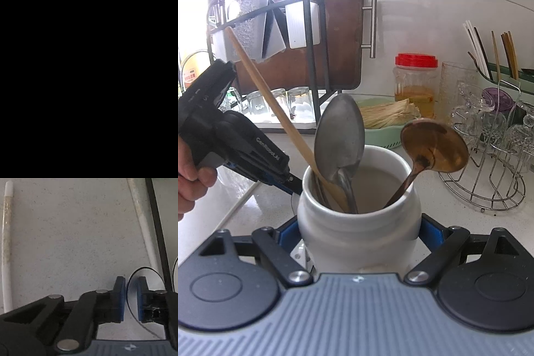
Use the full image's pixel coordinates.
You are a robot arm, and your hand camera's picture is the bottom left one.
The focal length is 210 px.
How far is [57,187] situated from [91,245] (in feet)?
0.204

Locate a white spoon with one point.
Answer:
(154,282)

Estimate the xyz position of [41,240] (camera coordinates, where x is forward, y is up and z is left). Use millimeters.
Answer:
(167, 20, 39)

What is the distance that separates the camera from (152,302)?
0.346ft

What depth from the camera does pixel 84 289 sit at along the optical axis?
0.169 m

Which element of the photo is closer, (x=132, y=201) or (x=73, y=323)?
(x=73, y=323)

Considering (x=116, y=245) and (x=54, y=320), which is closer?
(x=54, y=320)

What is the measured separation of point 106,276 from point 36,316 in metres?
0.098

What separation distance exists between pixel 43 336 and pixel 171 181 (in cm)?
24.1

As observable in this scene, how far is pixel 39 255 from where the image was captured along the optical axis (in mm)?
164

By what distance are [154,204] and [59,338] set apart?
0.602ft

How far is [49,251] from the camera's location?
0.168 metres

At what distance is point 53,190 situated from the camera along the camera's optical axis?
18.1 cm

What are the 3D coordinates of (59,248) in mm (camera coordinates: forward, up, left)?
(171, 15, 24)

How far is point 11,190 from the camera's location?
0.545 ft

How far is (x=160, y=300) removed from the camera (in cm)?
10.3

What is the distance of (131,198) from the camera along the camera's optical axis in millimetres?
208

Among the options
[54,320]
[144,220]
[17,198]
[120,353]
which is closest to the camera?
[120,353]
